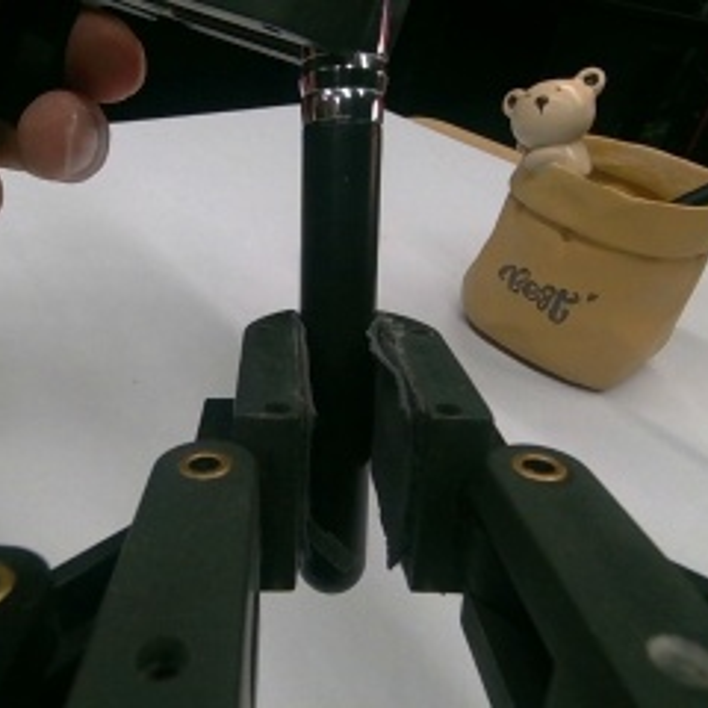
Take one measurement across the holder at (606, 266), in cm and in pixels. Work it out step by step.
True size ≈ 9.7 cm
Opposite edges: (509, 349), (629, 146)
Size in pixels = √((629 − 509)² + (349 − 146)²) = 236 px
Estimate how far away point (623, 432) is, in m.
0.231
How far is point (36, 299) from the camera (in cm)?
26.2
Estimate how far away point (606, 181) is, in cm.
26.8
